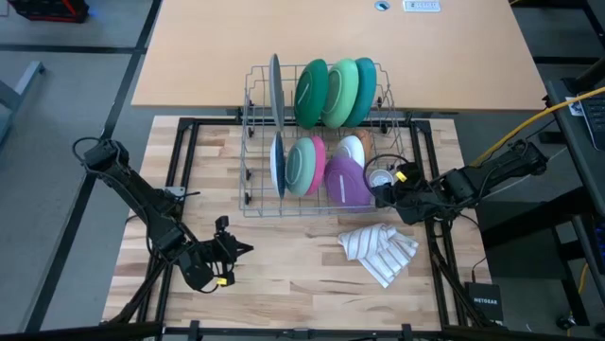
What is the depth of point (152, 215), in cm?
68.9
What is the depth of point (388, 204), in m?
0.744
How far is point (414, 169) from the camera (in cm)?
76.0
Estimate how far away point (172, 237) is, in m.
0.694
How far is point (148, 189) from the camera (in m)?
0.852
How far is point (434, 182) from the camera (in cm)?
67.2
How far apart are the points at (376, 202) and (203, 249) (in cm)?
44.7
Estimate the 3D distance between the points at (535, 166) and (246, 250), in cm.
75.2
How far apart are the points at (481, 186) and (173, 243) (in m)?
0.697
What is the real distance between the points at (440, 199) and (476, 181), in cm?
8.2
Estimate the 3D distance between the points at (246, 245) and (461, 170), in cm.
57.8
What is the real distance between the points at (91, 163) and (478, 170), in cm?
87.1
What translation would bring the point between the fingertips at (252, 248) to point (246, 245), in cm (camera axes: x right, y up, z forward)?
-1.5, 1.3, -1.9
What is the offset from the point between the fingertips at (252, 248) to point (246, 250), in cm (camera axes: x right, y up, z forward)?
-1.5, 0.1, -2.4
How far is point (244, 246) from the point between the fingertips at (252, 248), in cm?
3.3
